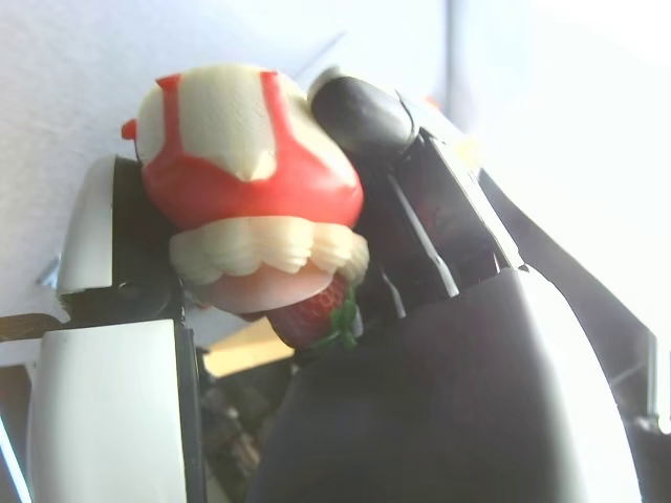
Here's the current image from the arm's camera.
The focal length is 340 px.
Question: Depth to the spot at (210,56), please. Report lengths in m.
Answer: The spot at (210,56) lies at roughly 0.246m from the camera.

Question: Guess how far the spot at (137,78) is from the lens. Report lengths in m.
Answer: Measured from the camera, the spot at (137,78) is 0.228m away.

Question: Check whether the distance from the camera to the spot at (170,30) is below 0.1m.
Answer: No.

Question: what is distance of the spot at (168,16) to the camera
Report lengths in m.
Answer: The camera depth at the spot at (168,16) is 0.210m.

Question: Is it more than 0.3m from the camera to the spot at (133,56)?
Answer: No.

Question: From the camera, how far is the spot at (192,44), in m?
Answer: In camera coordinates, the spot at (192,44) has a depth of 0.232m.

